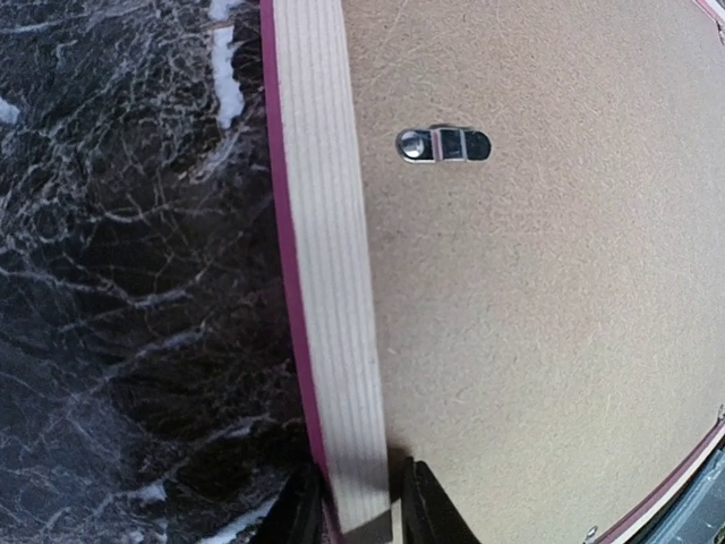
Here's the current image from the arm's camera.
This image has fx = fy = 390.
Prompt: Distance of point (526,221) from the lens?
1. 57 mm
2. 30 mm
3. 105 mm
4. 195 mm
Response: 3

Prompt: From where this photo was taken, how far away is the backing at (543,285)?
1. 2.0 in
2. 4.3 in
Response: 2

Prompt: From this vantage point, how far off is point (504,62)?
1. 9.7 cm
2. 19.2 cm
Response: 1

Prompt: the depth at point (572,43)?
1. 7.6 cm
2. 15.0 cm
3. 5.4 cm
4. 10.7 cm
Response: 4

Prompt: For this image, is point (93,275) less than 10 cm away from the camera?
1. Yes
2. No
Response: 1

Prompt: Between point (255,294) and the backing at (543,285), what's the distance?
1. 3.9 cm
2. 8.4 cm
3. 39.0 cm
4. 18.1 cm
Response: 2

